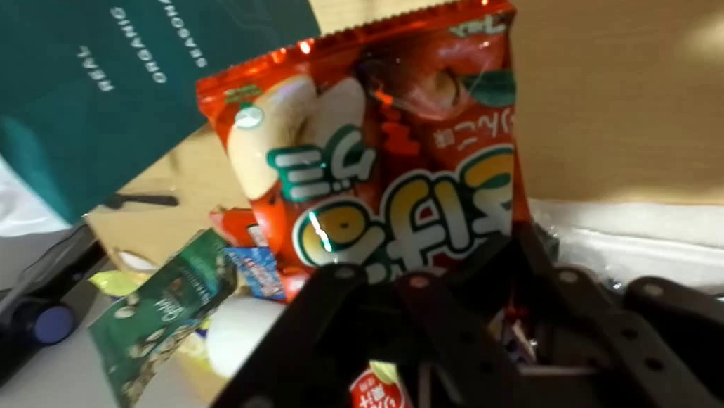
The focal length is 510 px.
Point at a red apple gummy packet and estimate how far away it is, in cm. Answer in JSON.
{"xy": [364, 118], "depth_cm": 13.6}
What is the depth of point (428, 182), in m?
0.146
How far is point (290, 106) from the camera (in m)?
0.130
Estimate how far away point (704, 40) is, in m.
0.347
